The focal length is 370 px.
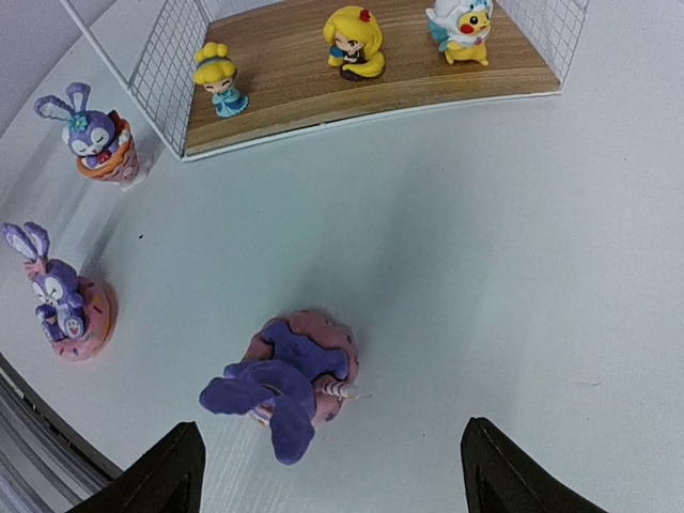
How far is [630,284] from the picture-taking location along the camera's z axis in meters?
0.17

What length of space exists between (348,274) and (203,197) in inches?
4.69

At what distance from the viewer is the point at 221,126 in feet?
0.83

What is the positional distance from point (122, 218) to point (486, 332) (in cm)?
26.6

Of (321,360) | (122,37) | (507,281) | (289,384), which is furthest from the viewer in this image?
(122,37)

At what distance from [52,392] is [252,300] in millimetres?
182

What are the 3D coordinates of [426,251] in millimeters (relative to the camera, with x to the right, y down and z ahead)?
(52, -3, 204)

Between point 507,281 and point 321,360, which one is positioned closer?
point 321,360

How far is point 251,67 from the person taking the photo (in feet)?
0.90

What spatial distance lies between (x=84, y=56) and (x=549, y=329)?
2.068 ft

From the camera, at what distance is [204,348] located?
0.20 meters

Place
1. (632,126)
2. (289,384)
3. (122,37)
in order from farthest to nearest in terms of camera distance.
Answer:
(122,37), (632,126), (289,384)

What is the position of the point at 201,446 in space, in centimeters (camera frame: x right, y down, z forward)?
(-4.0, 5.6, 9.5)

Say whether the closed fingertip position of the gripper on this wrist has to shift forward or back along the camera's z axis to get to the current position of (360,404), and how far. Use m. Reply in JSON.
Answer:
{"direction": "forward", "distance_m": 0.085}

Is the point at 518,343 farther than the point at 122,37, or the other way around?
the point at 122,37

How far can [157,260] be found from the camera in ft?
0.76

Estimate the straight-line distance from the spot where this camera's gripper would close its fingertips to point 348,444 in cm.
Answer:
9.0

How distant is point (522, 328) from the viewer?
17.8cm

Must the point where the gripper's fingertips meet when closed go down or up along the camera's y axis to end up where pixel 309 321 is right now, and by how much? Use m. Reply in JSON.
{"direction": "up", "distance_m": 0.020}

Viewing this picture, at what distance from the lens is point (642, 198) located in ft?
0.62

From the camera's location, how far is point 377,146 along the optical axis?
0.24 meters

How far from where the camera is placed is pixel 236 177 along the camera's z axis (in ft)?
0.81

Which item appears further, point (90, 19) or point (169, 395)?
point (90, 19)

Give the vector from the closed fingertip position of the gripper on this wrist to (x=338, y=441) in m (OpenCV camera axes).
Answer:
(0.003, 0.043, 0.080)

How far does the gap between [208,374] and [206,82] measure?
18.8 centimetres

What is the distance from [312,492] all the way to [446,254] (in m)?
0.15

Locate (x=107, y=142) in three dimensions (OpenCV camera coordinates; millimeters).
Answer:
(-160, -81, 218)
